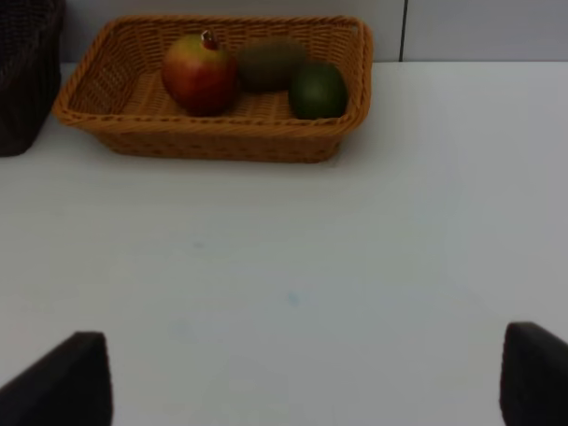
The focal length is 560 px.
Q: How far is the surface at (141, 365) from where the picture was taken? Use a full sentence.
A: The surface at (141, 365) lies at roughly 16.4 in from the camera.
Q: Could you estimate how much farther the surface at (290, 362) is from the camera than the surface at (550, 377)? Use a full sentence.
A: From the camera, the surface at (290, 362) is more distant than the surface at (550, 377) by 12.3 in.
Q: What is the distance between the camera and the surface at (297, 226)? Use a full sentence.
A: Seen from the camera, the surface at (297, 226) lies at a depth of 19.8 in.
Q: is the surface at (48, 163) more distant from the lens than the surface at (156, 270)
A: Yes.
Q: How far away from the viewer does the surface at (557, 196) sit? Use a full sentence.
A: Looking through the camera, the surface at (557, 196) is about 20.1 in away.
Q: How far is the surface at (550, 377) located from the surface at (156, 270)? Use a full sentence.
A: The estimated distance from the surface at (156, 270) to the surface at (550, 377) is 16.1 in.
